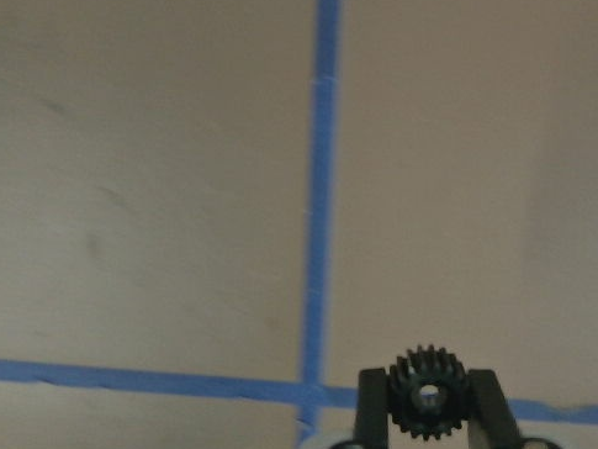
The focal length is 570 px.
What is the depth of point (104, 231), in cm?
25.0
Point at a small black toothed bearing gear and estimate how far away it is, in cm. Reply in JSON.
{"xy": [427, 380], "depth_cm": 14.2}
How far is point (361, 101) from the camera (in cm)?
24.6
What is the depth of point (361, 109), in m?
0.246
